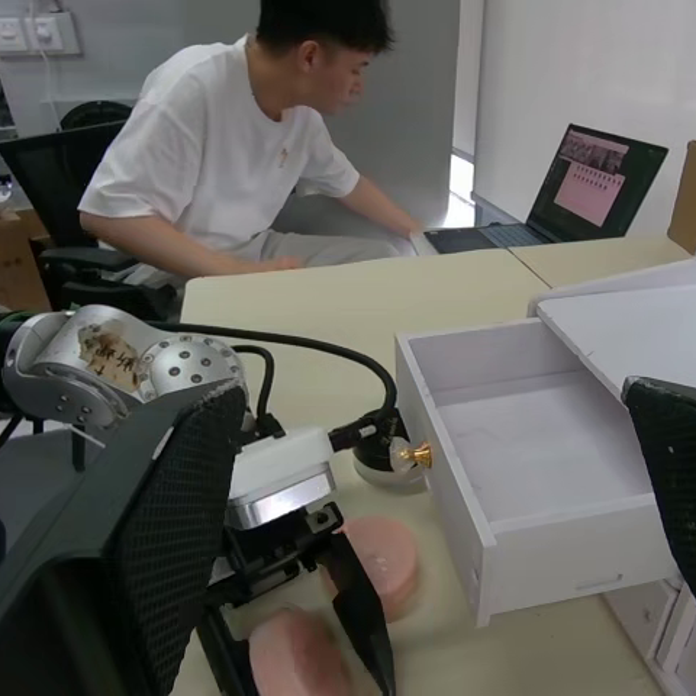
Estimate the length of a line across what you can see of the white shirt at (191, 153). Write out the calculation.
True size ≈ 30.3 cm
Endpoints: (141, 99), (263, 231)
Size in pixels = sqrt((263 - 141)^2 + (231 - 99)^2) = 180 px
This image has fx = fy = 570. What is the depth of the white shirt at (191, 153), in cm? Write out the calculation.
Depth = focal length * true size / size in pixels = 570 * 30.3 / 180 = 96.0 cm
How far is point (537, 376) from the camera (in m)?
0.329
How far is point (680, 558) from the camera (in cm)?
8.8
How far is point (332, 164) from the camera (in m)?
1.201
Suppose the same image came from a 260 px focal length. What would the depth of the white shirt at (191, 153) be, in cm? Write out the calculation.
Depth = focal length * true size / size in pixels = 260 * 30.3 / 180 = 43.8 cm
